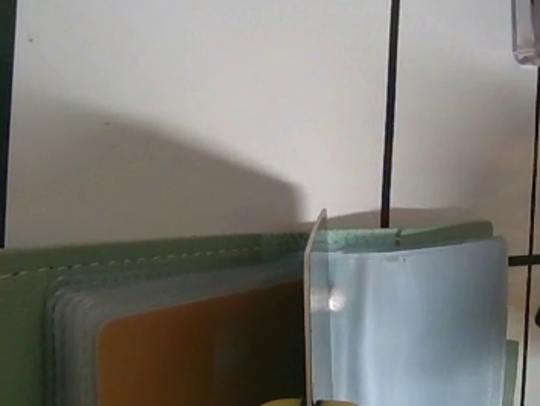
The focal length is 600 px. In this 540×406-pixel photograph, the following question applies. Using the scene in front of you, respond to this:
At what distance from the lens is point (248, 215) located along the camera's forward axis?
0.412ft

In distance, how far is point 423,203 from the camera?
173 millimetres

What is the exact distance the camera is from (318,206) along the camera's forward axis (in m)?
0.141

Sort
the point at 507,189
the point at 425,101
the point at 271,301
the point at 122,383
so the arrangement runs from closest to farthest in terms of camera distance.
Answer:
1. the point at 122,383
2. the point at 271,301
3. the point at 425,101
4. the point at 507,189

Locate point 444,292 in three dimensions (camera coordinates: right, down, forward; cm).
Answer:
(4.7, 2.4, 15.8)

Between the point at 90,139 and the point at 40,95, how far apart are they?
1.0 centimetres

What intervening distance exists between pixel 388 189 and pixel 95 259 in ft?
0.283

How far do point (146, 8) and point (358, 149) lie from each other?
0.065 meters

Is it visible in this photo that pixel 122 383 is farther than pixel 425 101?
No

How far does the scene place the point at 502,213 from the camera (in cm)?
21.1

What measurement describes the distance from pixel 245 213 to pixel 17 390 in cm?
5.4

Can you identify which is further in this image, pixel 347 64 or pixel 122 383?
pixel 347 64

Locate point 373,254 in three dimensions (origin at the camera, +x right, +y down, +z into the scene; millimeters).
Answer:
(25, 12, 142)

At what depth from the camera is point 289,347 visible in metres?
0.124

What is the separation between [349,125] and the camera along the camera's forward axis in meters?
0.148

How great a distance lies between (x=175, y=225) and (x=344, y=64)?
62mm

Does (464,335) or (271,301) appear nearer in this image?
(271,301)

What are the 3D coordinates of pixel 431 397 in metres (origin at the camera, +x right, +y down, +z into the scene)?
(0.043, 0.052, 0.157)

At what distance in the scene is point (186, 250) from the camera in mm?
114

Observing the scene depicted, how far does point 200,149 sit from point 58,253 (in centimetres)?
3.4

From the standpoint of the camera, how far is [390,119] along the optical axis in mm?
160

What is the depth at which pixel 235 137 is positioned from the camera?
122mm

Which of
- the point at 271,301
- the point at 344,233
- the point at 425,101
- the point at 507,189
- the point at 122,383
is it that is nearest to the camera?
the point at 122,383
